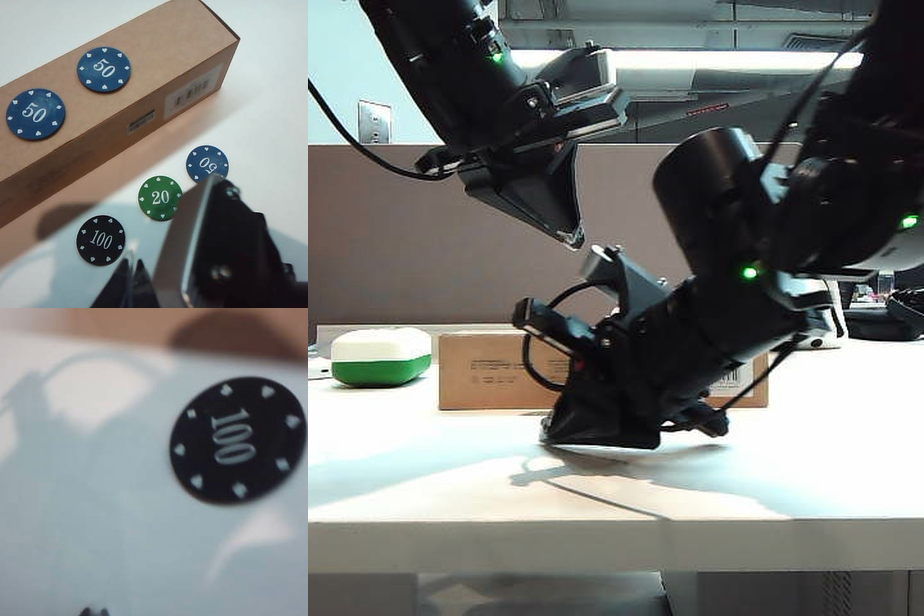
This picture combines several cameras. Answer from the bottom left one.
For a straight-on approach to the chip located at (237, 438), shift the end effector 39mm right and 30mm up.
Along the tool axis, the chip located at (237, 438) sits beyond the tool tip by 35mm.
